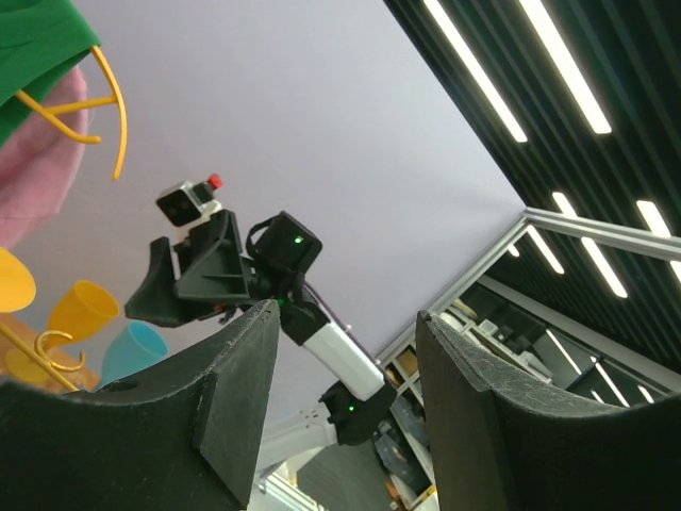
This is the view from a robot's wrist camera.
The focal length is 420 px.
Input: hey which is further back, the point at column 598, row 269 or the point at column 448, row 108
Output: the point at column 598, row 269
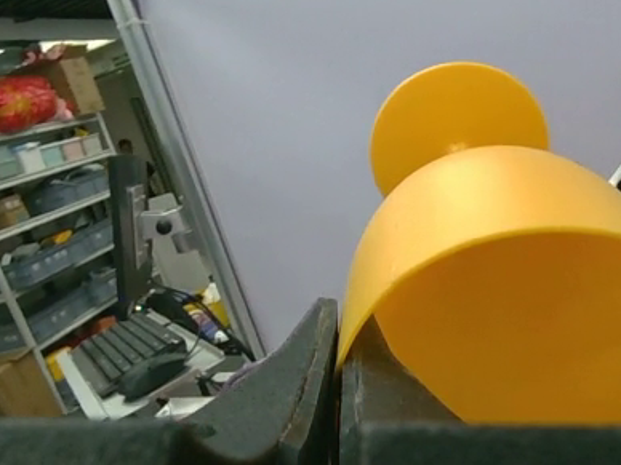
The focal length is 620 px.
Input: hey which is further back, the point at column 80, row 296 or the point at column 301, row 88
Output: the point at column 80, row 296
